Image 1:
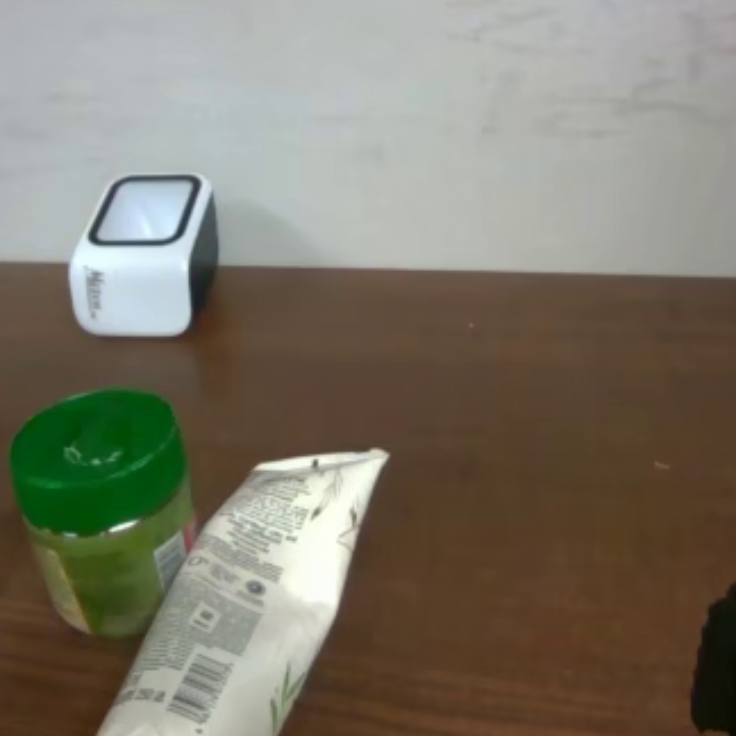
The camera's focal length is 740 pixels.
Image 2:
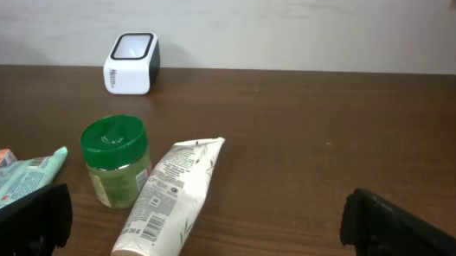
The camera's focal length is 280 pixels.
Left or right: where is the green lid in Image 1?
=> left
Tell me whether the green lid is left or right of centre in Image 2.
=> left
